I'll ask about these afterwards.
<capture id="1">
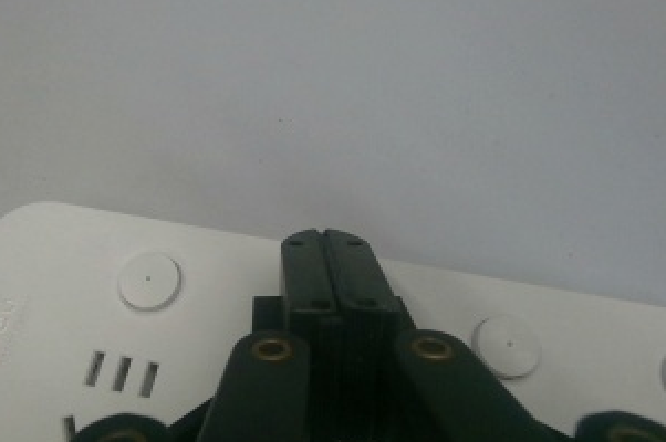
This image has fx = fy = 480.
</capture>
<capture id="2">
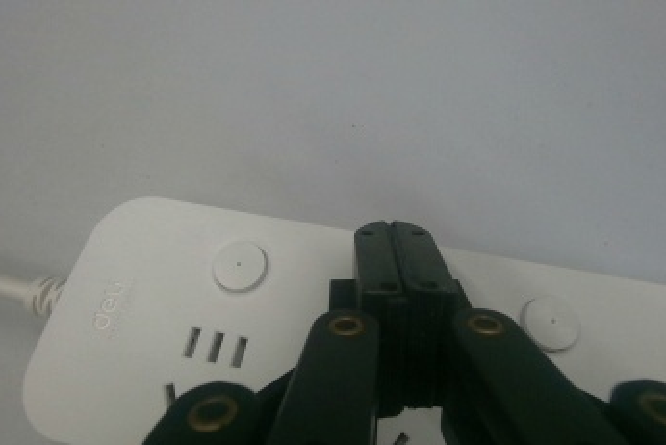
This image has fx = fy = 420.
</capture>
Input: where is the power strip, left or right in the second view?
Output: left
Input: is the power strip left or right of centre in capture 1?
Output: left
